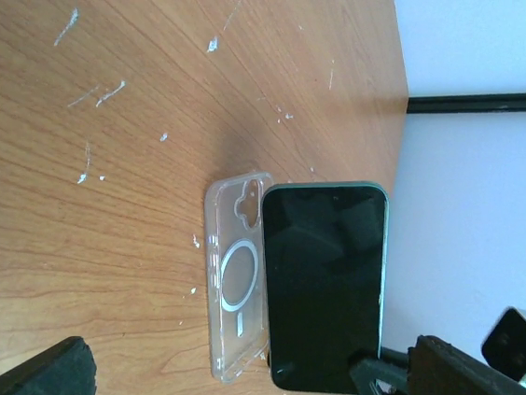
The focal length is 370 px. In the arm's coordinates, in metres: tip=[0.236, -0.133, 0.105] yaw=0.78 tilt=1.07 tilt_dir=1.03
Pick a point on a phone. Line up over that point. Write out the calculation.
Phone: pixel (325, 229)
Going straight down, the gripper lands at: (32, 288)
Error right in the picture ≈ 0.126 m
Error up in the picture ≈ 0.008 m
Picture right, in the arm's axes = (cos(yaw), sin(yaw)) = (cos(0.78), sin(0.78)) = (0.711, 0.703)
Picture up, in the arm's axes = (-sin(yaw), cos(yaw)) = (-0.703, 0.711)
Move = error right × picture right + error up × picture up = 0.126 × (0.711, 0.703) + 0.008 × (-0.703, 0.711) = (0.084, 0.094) m
Target = tip + move = (0.236, -0.133) + (0.084, 0.094) = (0.320, -0.039) m
Distance to move = √(0.084² + 0.094²) = 0.126 m
Lined up before moving (within 0.02 m)? 0.126 ≥ 0.02, so no
